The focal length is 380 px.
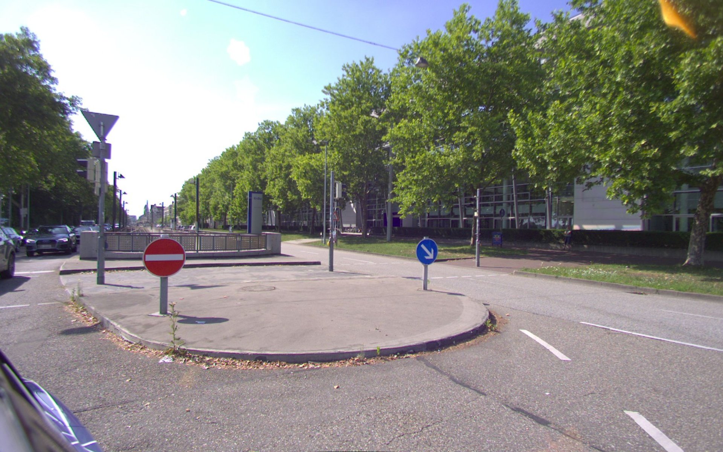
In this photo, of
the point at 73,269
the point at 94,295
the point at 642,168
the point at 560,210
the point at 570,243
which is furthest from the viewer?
the point at 560,210

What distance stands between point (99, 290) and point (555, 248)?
94.7ft

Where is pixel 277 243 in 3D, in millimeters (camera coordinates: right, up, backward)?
(-3906, -898, -18801)

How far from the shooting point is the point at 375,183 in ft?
132

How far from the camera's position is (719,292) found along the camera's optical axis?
9897mm

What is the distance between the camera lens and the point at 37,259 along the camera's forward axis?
18.7 metres

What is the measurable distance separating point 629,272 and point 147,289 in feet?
55.1

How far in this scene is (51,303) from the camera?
24.6 ft

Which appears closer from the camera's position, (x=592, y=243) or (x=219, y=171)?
(x=592, y=243)

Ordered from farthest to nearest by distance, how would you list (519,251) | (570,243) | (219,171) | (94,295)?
(219,171) → (570,243) → (519,251) → (94,295)

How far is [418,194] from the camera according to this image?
1002 inches

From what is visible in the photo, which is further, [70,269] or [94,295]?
[70,269]

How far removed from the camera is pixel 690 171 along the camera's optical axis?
14924 millimetres

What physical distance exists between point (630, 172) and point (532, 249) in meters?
16.1

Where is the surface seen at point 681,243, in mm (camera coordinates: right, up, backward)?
(19380, -1104, -22354)

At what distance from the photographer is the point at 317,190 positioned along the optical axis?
113 feet

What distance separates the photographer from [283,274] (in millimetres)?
12466

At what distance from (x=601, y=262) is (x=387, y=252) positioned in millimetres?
12338

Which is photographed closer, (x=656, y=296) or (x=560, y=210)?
(x=656, y=296)

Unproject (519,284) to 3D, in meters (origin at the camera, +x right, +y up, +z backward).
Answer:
(5.08, -1.82, -11.70)

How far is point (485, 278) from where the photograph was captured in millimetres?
13175

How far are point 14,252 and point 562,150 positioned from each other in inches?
794

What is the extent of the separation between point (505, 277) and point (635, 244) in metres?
16.3
